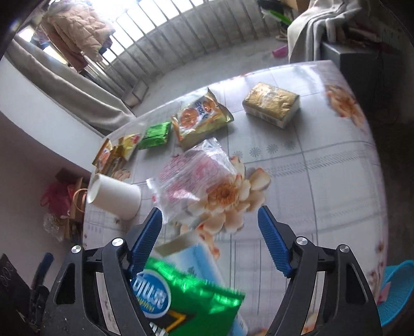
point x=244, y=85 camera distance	24.7 cm
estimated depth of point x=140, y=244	7.0 cm
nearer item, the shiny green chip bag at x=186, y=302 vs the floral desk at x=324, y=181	the shiny green chip bag
